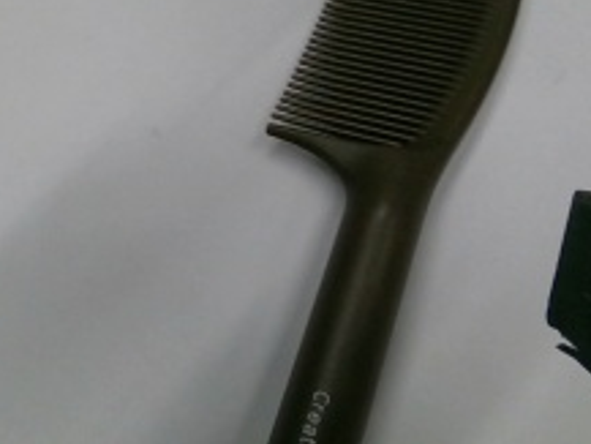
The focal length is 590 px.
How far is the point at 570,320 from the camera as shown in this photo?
0.093 m

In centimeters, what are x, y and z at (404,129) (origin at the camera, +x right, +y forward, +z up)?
(2.7, 15.7, 2.4)

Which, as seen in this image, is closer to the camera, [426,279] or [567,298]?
[567,298]

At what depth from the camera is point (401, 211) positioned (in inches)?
5.74

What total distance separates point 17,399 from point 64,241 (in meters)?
0.042

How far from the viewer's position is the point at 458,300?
0.151 metres

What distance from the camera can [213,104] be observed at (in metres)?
0.166

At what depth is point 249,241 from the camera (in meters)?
0.154

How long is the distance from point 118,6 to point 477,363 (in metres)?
0.143

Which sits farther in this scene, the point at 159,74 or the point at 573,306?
the point at 159,74

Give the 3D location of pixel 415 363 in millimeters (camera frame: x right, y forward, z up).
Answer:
(28, 146, -34)

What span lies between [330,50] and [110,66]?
0.065 m

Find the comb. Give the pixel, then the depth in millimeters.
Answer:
[385,194], 147 millimeters

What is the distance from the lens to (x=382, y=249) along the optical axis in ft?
0.470

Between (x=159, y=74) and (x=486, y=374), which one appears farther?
(x=159, y=74)

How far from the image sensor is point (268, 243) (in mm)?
154

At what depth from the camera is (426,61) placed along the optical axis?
6.46 inches
